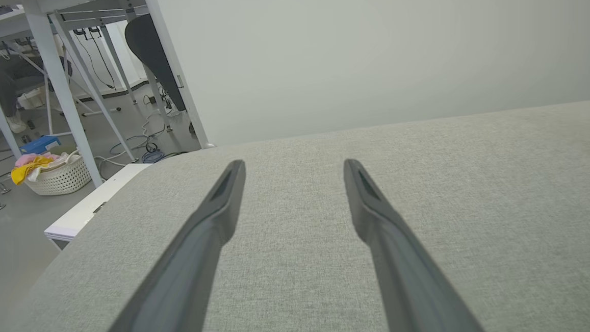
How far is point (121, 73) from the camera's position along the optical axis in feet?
7.286

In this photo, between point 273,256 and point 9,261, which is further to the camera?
point 9,261

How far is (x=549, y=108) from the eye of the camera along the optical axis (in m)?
0.421

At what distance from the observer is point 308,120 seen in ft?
2.293

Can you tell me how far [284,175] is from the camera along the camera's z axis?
348mm

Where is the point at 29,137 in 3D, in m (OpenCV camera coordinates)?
(-2.336, -0.244, 1.984)

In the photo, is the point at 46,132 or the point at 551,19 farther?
the point at 46,132

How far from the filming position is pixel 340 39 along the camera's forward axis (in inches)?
22.50

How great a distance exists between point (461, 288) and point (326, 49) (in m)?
0.543

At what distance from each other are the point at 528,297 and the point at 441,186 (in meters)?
0.123

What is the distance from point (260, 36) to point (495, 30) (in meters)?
0.539

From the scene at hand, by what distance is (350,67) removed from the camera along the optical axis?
607 millimetres

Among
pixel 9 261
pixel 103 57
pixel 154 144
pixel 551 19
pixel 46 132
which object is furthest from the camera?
pixel 103 57

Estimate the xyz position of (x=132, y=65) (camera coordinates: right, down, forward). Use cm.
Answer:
(-173.3, -107.2, 248.2)

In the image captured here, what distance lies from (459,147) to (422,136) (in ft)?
0.177

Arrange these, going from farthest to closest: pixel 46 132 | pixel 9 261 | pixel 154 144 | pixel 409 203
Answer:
1. pixel 46 132
2. pixel 154 144
3. pixel 9 261
4. pixel 409 203

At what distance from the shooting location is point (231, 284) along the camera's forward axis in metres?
0.230

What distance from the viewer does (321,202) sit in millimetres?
292

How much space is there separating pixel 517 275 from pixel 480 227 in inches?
1.86

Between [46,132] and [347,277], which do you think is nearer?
[347,277]

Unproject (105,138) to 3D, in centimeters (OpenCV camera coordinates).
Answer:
(-137.0, -19.8, 170.6)

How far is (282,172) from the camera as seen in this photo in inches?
14.02

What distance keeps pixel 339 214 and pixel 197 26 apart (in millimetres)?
562
